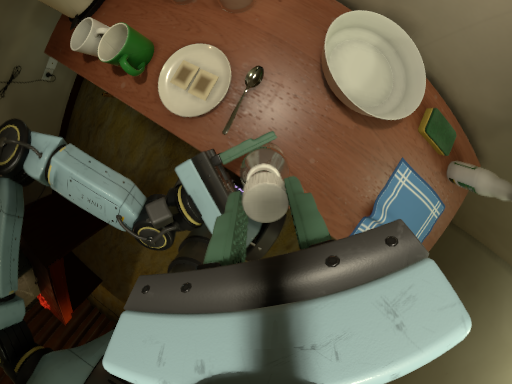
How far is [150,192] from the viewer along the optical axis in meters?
1.270

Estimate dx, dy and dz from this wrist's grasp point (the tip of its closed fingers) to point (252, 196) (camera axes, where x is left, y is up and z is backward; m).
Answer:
(0.010, -0.001, 0.016)

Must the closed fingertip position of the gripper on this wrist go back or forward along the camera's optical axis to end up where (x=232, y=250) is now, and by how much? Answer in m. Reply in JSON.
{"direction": "back", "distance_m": 0.056}

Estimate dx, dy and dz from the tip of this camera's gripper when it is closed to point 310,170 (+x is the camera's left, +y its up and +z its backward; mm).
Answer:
(-92, 42, -201)

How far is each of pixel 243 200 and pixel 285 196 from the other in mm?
29

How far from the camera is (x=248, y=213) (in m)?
0.144

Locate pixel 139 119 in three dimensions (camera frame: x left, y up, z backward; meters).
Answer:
(0.782, 0.487, -1.123)

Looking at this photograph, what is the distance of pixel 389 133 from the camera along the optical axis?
0.318 meters

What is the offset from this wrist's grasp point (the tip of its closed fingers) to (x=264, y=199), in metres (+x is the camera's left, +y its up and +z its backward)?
(0.001, -0.003, 0.014)

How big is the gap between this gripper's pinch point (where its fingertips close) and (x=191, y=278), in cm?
9.6

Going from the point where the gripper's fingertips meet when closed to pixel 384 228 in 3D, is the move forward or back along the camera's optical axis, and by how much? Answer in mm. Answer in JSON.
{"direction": "back", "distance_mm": 95}

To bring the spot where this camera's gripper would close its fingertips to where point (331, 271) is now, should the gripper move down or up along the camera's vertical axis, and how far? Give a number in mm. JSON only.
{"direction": "down", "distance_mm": 21}

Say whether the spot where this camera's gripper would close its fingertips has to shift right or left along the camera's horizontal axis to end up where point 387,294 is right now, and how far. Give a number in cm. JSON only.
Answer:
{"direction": "right", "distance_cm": 2.6}

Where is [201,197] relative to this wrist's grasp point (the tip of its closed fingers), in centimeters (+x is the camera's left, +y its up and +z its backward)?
(7.6, -0.4, -9.4)

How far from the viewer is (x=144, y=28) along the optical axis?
283mm

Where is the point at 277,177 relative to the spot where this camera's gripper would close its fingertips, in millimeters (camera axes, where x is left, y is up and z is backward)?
(-9, 13, 5)

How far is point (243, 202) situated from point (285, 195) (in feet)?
0.097

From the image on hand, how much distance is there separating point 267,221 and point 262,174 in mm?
35

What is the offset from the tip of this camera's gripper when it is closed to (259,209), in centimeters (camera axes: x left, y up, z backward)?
(0.5, -1.0, 1.0)

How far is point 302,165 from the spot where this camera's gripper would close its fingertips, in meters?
0.219
